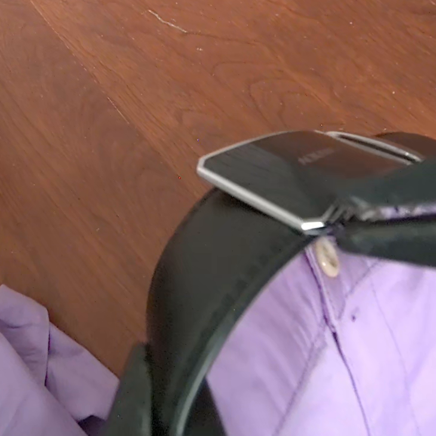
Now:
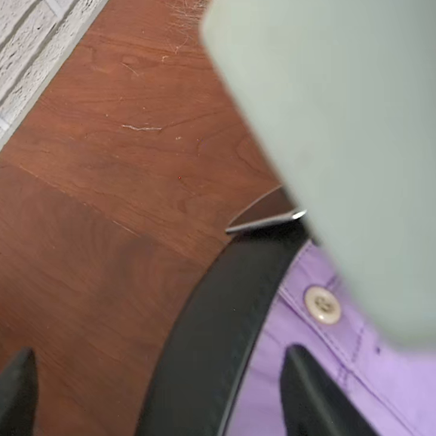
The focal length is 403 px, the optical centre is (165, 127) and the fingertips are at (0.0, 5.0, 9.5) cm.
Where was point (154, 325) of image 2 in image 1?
[113, 205]
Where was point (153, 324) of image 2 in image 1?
[113, 203]
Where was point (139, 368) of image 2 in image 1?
[88, 236]
